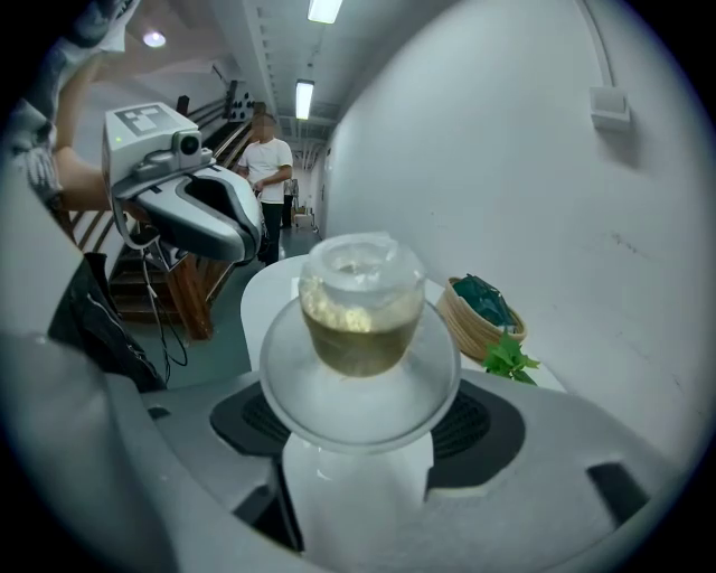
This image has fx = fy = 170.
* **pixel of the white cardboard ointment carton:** not visible
* **the point at (339, 161) or the point at (234, 282) in front:** the point at (234, 282)
* **person (x, y):** (270, 179)
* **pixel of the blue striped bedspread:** no blue striped bedspread in view
